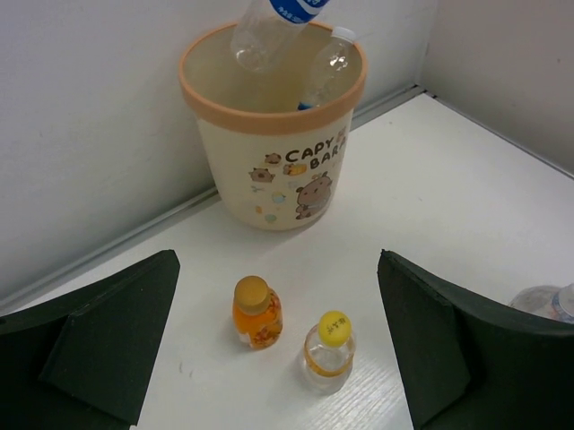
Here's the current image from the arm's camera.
Is the white-capped bottle at 329,63 within 2 inches of the line the gripper points along?
A) No
B) Yes
Answer: A
Toward the orange bottle at 257,318, does the beige bin at 273,154 need to move up or down in the image?
A) down
B) up
Answer: A
Tell me: left or right, which way does the orange bottle at 257,318 have to move in this photo to be in line with the gripper?
A) right
B) left
Answer: A
From the camera's view, does the beige bin at 273,154 sit left or right of the gripper?
A) left
B) right
Answer: A
Suppose the gripper extends 5 inches forward. Do the fingertips end up short of the point level with the beige bin at 273,154?
A) No
B) Yes
Answer: B
